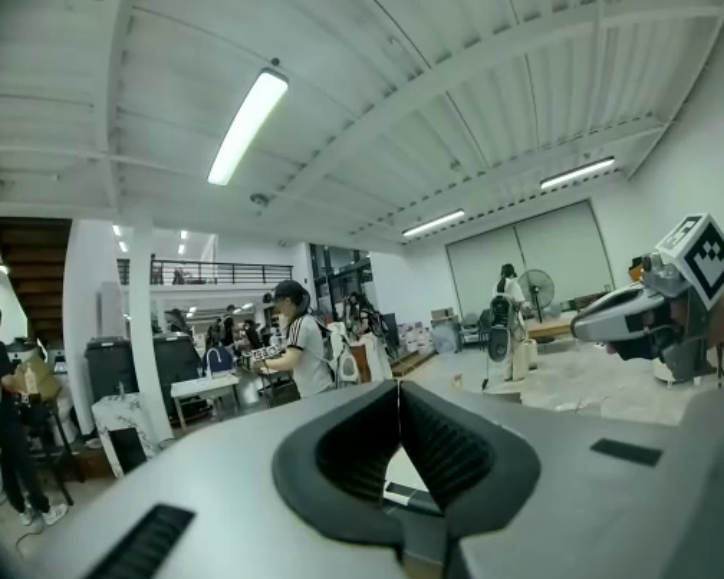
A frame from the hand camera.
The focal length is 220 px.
What's the distance from my viewpoint to the spot at pixel (217, 175)? ~1.59 metres
What's the distance from my viewpoint to the spot at pixel (526, 374)? ~2.39 metres
What's the distance from my viewpoint to the spot at pixel (563, 239)? ~3.29 metres
What's the distance from my viewpoint to the spot at pixel (390, 289)? ~5.48 metres
What's the distance from my viewpoint to the spot at pixel (298, 290)? ~1.46 metres
